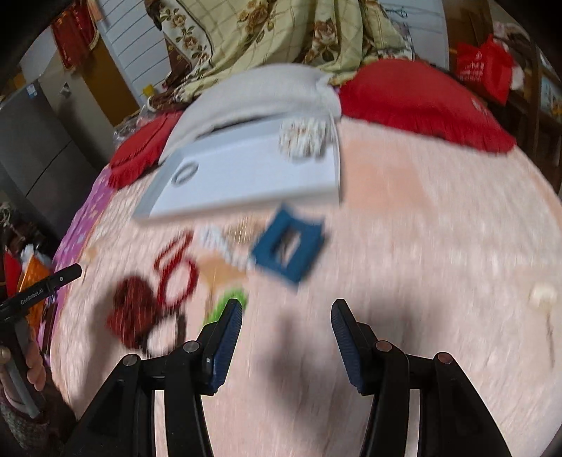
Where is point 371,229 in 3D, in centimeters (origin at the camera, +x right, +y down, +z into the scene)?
(9.1, -2.1, 20.8)

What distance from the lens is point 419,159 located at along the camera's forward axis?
24.5 cm

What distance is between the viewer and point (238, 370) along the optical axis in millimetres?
167

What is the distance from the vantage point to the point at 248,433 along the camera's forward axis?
0.430 ft

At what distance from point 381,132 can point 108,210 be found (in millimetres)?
672

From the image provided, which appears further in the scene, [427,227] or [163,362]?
[427,227]

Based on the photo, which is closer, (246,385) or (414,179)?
(246,385)

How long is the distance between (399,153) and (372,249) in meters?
0.175

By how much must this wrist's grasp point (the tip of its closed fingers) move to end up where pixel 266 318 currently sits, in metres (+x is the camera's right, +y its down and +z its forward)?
(-0.016, 0.025, 0.059)

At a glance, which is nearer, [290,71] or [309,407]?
[309,407]

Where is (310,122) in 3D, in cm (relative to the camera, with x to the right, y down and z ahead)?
(4.4, -20.4, 30.4)

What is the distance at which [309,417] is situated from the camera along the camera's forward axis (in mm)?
131

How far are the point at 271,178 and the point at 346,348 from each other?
0.854 feet

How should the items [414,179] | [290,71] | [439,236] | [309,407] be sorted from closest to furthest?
[309,407], [439,236], [414,179], [290,71]

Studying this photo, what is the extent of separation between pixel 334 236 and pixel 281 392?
15.5 cm

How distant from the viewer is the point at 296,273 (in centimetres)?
17.6

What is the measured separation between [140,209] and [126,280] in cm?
15.7

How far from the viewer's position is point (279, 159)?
12.42 inches

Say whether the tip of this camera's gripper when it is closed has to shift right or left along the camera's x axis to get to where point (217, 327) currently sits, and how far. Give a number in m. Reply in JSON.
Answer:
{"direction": "left", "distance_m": 0.030}

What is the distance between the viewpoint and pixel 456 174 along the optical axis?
0.215 meters

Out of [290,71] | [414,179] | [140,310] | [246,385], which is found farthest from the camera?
[290,71]

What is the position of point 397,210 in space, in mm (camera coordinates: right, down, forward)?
(125, -43, 211)

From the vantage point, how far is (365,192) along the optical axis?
23.6 centimetres

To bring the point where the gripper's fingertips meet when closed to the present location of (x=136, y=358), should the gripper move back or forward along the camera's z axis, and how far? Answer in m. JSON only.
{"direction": "back", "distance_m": 0.067}

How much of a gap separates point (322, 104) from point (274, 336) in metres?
0.361

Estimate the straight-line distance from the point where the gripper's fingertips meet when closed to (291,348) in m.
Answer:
0.060

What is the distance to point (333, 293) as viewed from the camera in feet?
0.606
